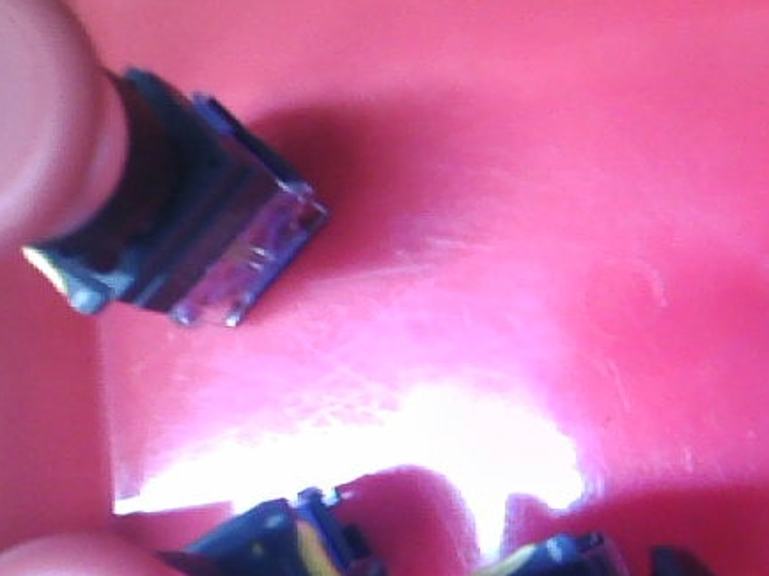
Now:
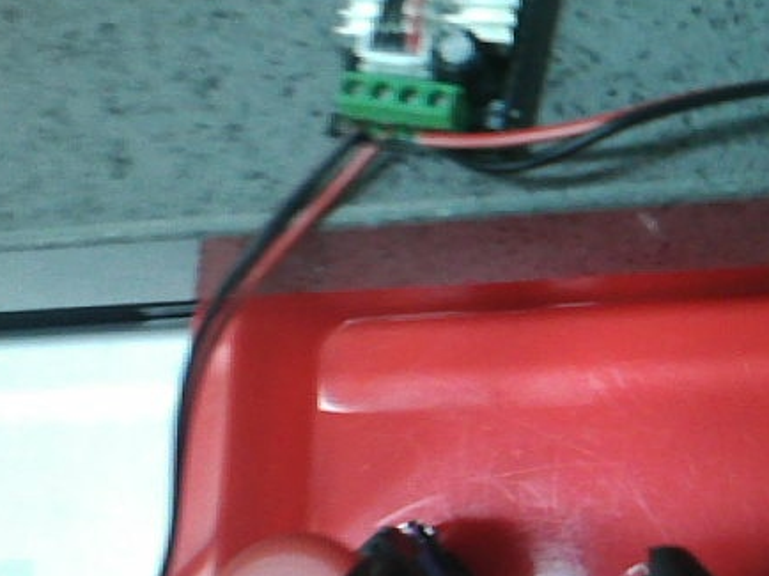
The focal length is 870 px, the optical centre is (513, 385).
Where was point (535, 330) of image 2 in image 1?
out of view
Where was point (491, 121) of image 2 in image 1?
out of view
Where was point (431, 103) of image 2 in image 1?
out of view
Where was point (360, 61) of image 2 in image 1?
out of view
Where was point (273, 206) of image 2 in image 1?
out of view
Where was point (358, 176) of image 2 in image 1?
out of view
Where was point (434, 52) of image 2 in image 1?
out of view
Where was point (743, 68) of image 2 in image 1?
out of view
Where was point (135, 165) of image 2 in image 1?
out of view
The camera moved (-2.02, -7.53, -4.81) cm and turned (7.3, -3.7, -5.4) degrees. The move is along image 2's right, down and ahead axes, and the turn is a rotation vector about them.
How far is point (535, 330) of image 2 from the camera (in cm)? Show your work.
Same point in image 1: out of view, so can't triangulate
Depth by eye: about 24.7 cm
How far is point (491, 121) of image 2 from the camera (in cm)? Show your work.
Same point in image 1: out of view, so can't triangulate
Depth by eye: about 15.6 cm
